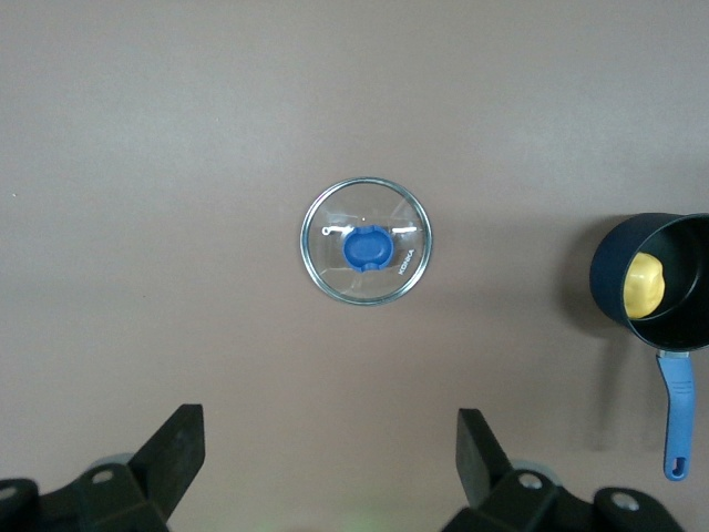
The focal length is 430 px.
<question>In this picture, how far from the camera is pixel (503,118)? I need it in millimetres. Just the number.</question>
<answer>545</answer>
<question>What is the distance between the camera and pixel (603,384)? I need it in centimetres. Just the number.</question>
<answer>62.1</answer>
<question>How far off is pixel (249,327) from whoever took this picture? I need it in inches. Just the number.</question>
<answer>23.6</answer>
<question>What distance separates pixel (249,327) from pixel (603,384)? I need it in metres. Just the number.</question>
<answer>0.516</answer>
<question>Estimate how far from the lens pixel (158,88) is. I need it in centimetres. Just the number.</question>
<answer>53.4</answer>
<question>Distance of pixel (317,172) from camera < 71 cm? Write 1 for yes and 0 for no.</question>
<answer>1</answer>
